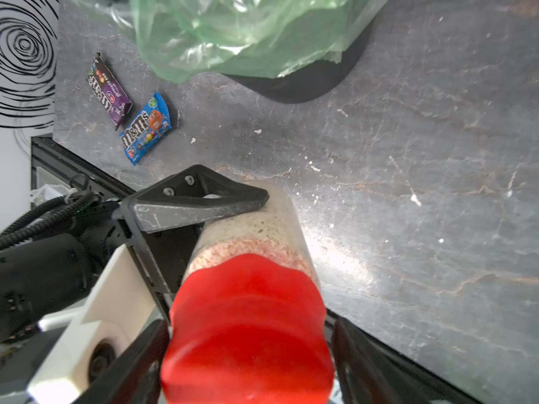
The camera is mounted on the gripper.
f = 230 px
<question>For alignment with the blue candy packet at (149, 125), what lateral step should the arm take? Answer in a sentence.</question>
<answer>My estimate is 7.1 in left.</answer>
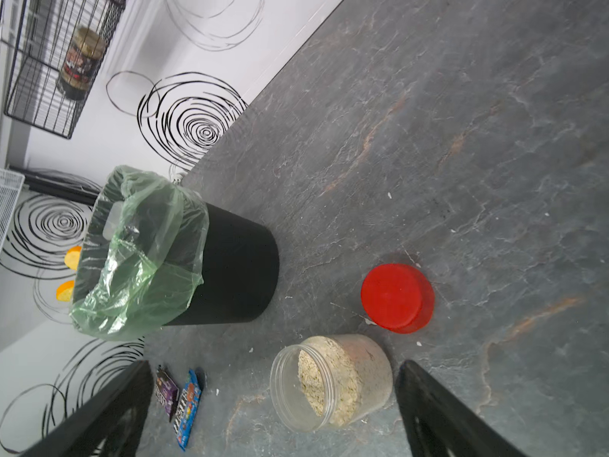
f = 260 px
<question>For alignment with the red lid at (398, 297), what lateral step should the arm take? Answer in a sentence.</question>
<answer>My estimate is 5.0 in right.</answer>
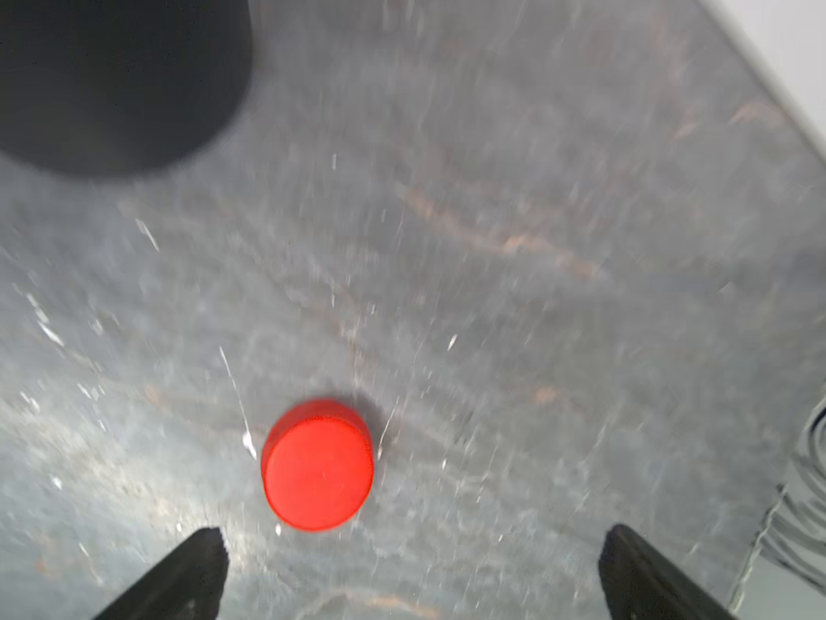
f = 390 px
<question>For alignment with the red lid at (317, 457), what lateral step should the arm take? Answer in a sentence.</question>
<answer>My estimate is 2.3 in left.</answer>
